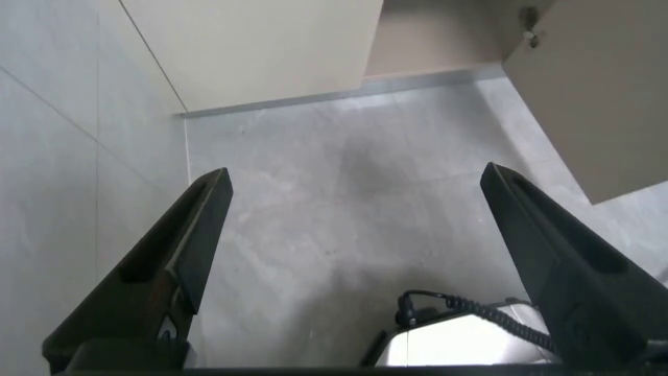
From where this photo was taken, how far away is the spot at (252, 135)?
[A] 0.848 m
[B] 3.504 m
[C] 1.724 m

[A] 0.848 m

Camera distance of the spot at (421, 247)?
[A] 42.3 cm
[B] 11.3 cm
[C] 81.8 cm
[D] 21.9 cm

[C] 81.8 cm

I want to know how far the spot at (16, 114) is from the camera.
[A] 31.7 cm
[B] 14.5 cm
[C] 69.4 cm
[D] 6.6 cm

[A] 31.7 cm

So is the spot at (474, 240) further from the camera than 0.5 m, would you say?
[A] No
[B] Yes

[B] Yes

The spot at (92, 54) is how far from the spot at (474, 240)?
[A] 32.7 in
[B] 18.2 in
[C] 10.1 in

[A] 32.7 in

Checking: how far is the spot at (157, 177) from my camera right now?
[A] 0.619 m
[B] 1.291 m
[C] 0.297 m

[A] 0.619 m

